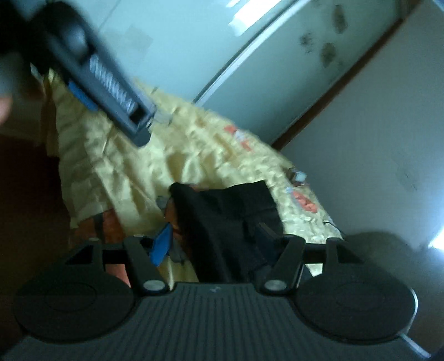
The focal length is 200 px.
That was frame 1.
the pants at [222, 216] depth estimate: 20 centimeters
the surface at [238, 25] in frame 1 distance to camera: 56 centimeters
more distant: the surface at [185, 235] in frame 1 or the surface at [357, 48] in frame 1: The surface at [357, 48] in frame 1
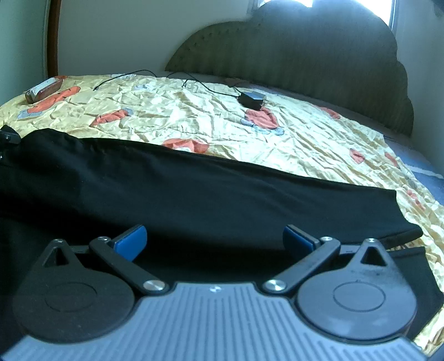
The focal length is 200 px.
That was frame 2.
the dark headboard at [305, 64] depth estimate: 98 centimeters
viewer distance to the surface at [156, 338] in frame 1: 3 centimeters
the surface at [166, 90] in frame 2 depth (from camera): 57 centimeters
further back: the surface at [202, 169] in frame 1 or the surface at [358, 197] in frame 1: The surface at [358, 197] in frame 1
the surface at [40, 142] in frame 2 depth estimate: 23 centimeters
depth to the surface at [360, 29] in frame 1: 79 centimeters
